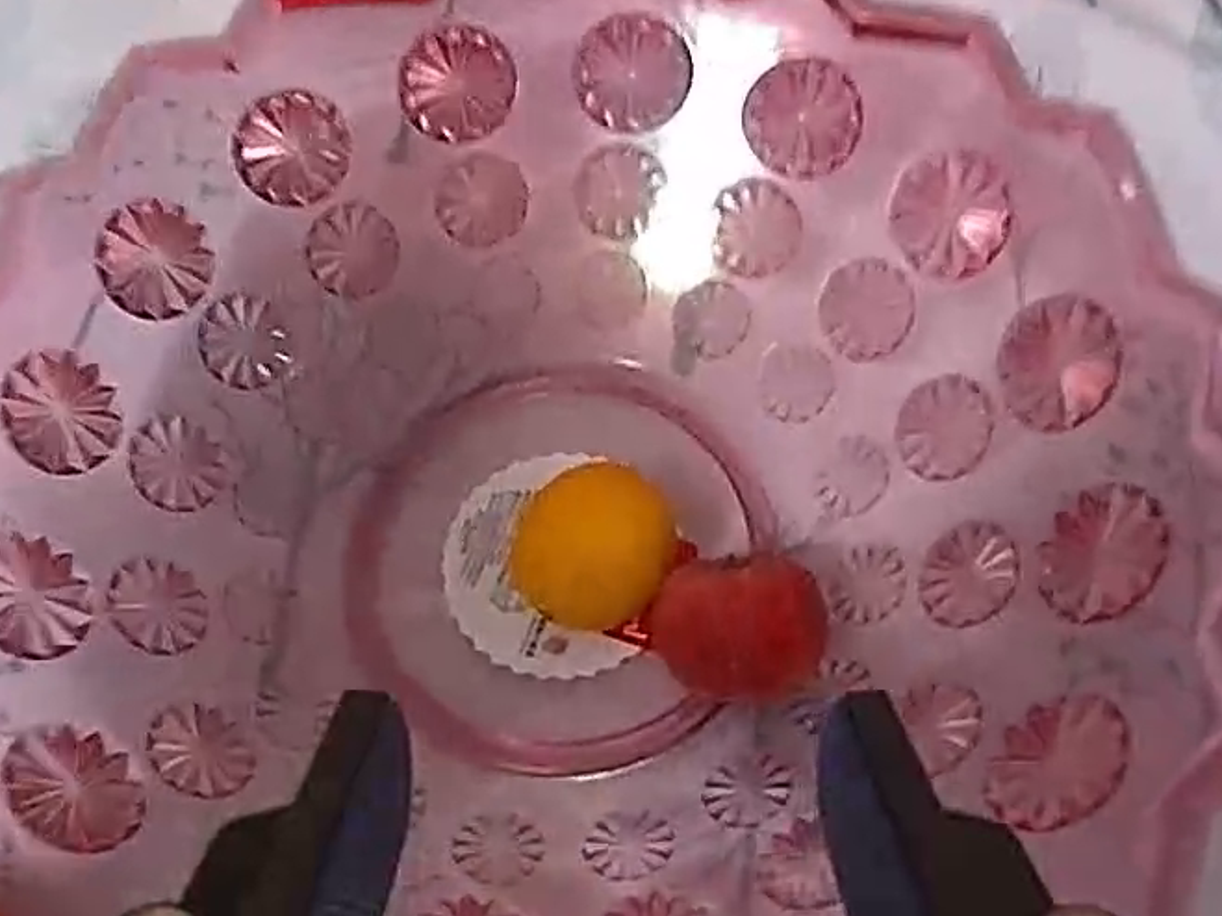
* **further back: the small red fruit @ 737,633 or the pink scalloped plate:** The pink scalloped plate
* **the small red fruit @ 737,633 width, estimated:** 0.035m
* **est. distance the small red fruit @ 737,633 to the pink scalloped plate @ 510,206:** 0.124m
